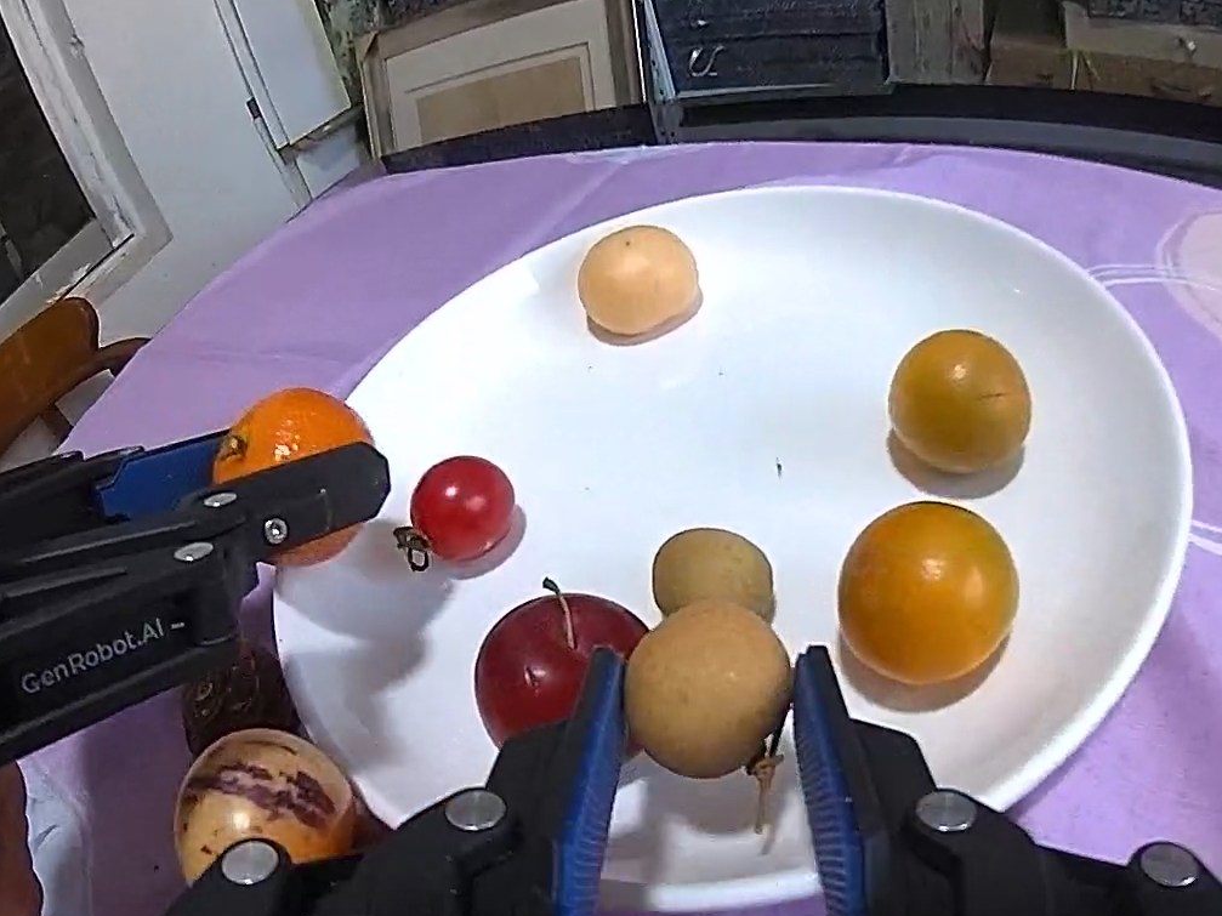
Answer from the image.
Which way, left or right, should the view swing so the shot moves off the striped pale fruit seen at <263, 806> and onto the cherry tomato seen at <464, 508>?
Right
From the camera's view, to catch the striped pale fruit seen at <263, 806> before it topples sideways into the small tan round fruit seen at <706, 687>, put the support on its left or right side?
Right
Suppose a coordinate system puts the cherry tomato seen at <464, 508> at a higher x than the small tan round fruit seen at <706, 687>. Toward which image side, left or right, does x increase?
Left
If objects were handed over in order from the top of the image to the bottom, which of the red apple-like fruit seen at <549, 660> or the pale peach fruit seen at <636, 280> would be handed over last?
The red apple-like fruit
